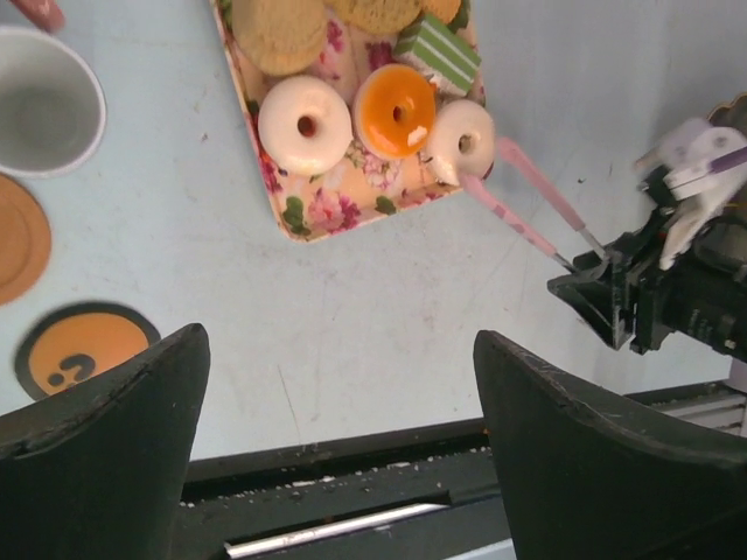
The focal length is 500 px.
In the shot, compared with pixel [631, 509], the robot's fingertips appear higher.
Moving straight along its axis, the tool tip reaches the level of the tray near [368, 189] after 0.242 m.
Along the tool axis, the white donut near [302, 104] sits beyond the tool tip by 0.236 m.
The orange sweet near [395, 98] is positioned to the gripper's right.
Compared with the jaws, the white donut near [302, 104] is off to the left.
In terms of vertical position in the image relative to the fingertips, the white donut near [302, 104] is further up.
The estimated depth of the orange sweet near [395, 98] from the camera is 0.376 m.
